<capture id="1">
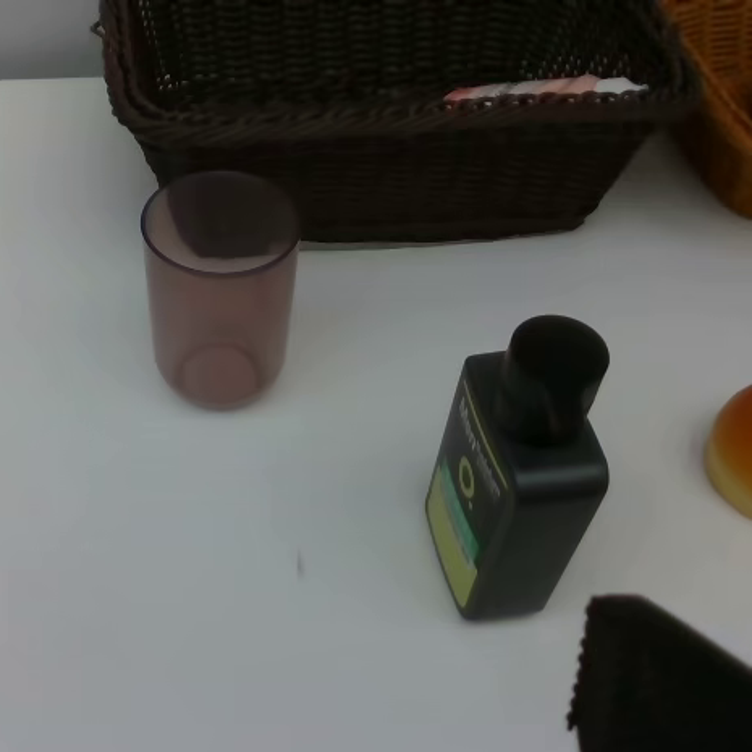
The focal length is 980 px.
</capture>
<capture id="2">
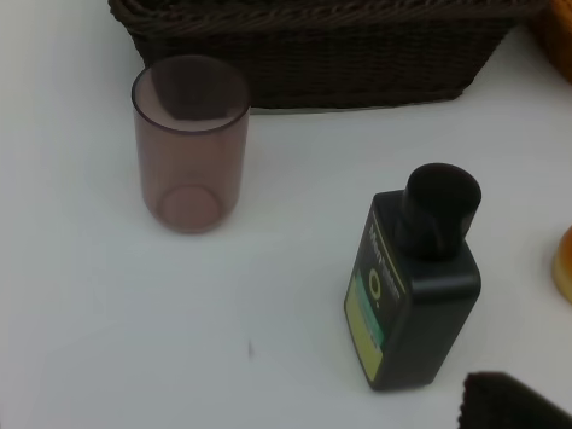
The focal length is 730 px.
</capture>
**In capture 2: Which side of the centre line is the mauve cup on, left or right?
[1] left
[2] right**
[1]

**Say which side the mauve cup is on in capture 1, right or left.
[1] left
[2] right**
[1]

